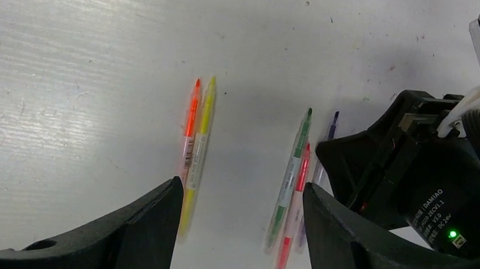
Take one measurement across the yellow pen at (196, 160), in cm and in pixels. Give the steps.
Real size ≈ 14.3 cm
Edge pixels: (182, 237), (213, 76)
Size in the image = sqrt((213 - 182)^2 + (237 - 76)^2) = 164 px
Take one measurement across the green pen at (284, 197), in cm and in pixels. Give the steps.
Real size ≈ 14.4 cm
Edge pixels: (269, 250), (310, 108)
Size in the image = sqrt((310 - 269)^2 + (250 - 108)^2) = 148 px
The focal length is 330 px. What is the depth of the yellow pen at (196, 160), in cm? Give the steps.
Depth = focal length * real size / size in the image = 330 * 14.3 / 164 = 28.8 cm
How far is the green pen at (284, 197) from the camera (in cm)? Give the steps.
Depth = focal length * real size / size in the image = 330 * 14.4 / 148 = 32.1 cm
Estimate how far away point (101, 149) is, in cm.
24.9
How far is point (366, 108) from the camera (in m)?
0.308
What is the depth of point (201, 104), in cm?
26.0
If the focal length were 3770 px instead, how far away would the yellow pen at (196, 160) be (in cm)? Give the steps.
Depth = focal length * real size / size in the image = 3770 * 14.3 / 164 = 328.7 cm
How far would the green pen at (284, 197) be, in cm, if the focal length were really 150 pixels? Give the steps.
Depth = focal length * real size / size in the image = 150 * 14.4 / 148 = 14.6 cm
